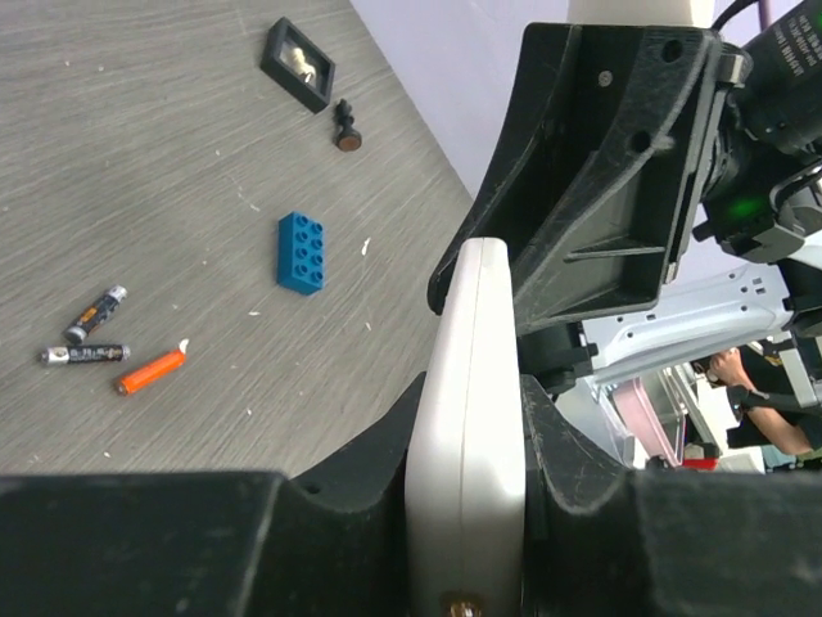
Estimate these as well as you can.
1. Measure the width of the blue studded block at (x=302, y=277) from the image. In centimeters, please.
3.5
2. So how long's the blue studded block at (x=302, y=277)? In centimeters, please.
6.7
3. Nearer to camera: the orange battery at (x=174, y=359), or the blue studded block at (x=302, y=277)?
orange battery
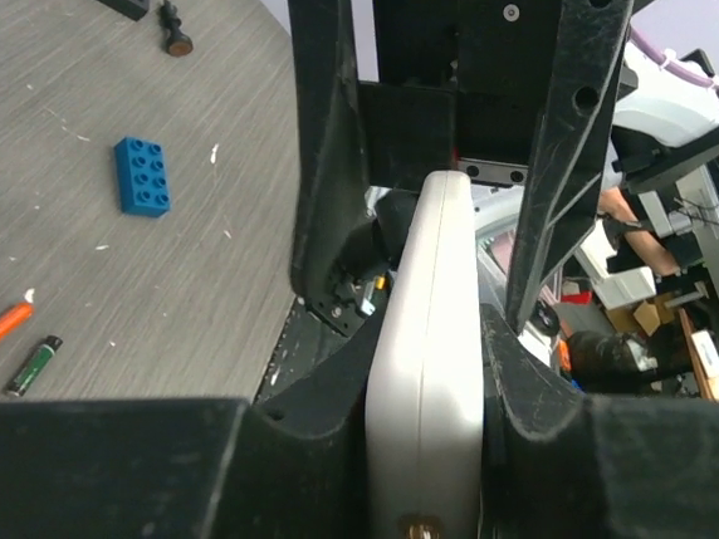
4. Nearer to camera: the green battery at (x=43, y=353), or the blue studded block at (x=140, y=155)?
green battery
